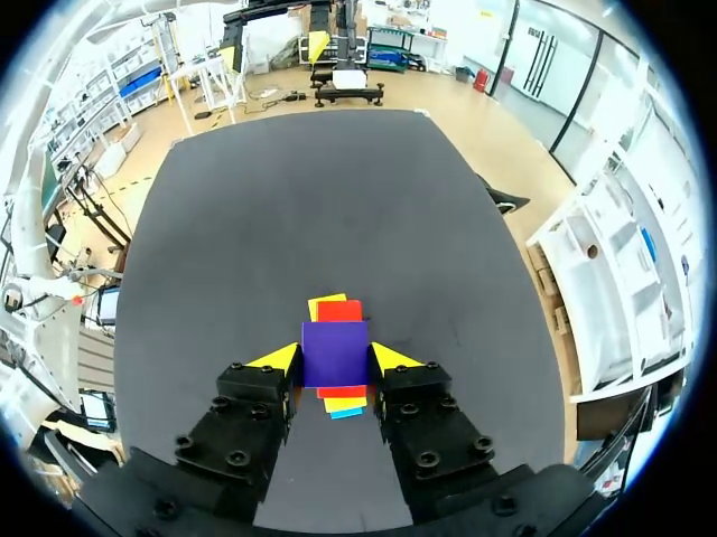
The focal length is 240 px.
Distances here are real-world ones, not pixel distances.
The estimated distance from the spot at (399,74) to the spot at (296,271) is 13.0 feet.
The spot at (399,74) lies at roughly 9.1 feet from the camera.
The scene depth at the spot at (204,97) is 7.8 feet.
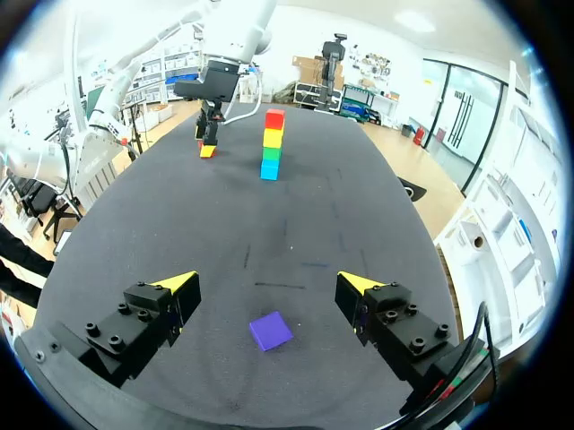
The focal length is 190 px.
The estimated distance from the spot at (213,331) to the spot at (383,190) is 1.3 feet.
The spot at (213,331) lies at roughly 0.5 feet from the camera.
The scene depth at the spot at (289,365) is 0.5 feet.
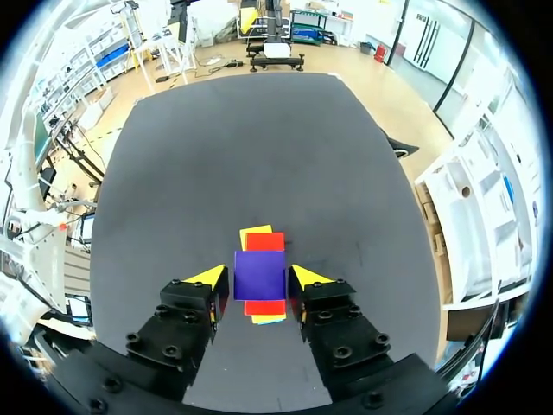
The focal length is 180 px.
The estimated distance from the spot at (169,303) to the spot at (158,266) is 0.7 feet.
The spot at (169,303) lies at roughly 0.2 feet from the camera.
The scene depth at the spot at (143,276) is 0.7 feet.
